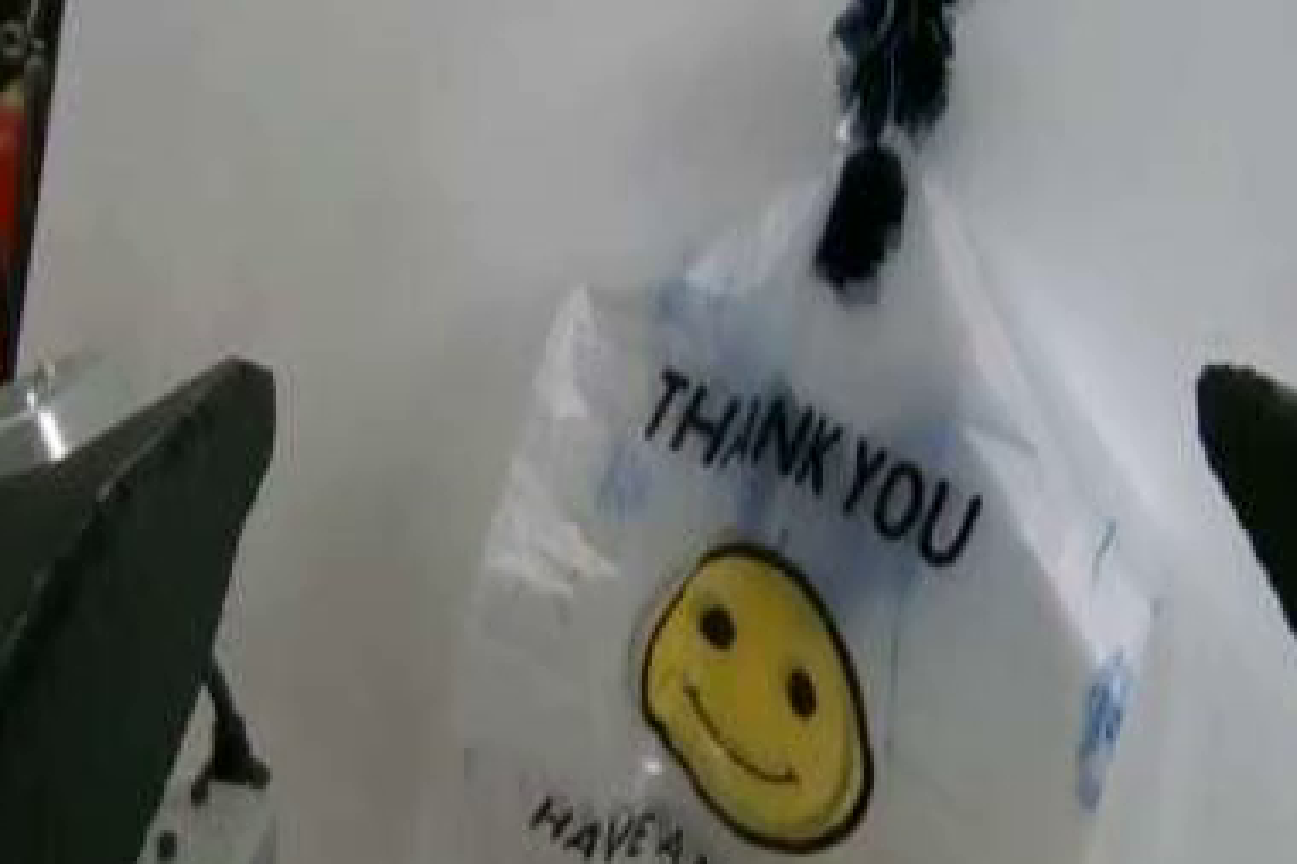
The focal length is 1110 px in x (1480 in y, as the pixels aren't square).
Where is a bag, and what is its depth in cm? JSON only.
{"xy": [807, 623], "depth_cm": 44.3}
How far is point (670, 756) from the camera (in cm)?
47.9
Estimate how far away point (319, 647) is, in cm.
68.1
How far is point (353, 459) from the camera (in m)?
0.668
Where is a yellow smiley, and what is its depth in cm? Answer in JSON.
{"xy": [752, 698], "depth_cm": 45.7}
